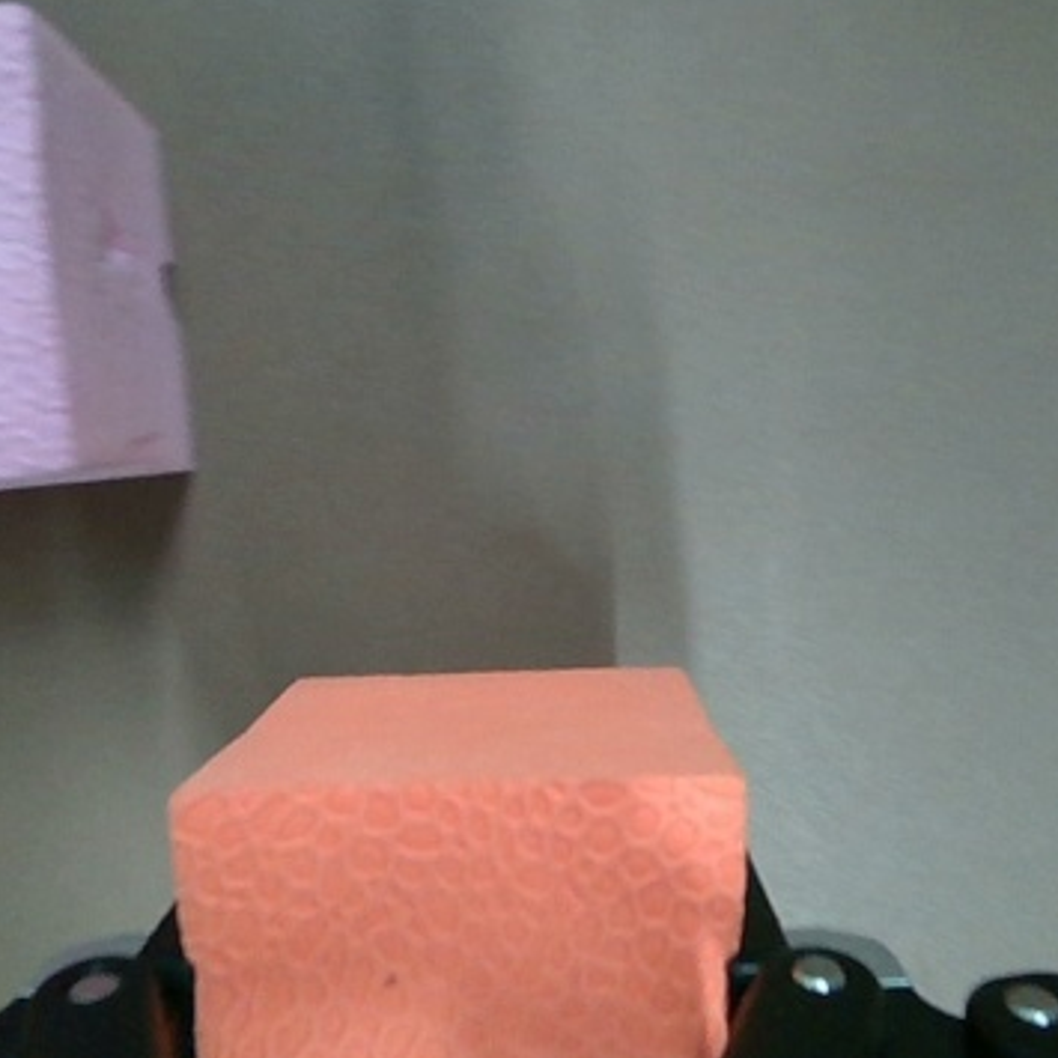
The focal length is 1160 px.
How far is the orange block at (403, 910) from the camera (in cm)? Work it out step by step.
Actual size ≈ 5.5 cm
Opposite edges: (180, 910), (740, 910)
Size in the image = 740 − 180 = 560 px
Depth = focal length × actual size ÷ size in the image = 1160 × 5.5 ÷ 560 = 11.4 cm
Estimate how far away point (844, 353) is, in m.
0.212
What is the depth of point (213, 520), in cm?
20.3
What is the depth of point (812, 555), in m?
0.211
